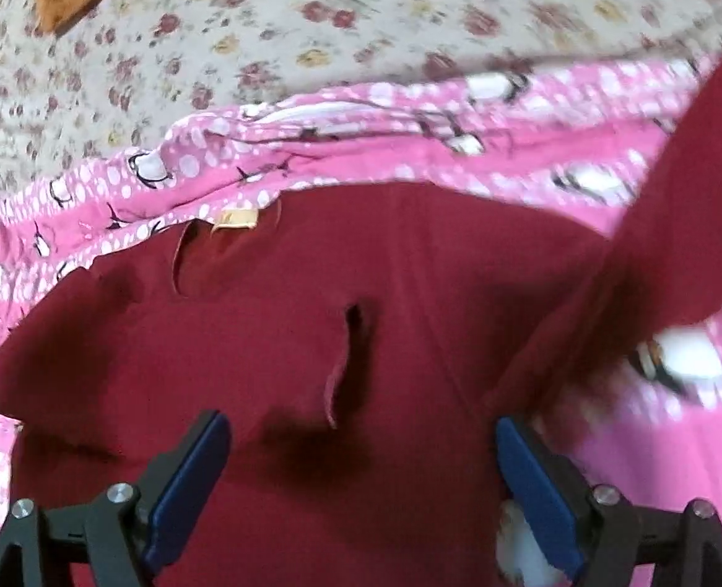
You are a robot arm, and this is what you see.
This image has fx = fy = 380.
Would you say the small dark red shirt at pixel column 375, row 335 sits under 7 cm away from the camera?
No
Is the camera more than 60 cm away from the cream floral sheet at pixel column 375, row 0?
No
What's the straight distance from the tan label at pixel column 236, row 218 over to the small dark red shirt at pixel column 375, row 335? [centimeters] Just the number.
17.9
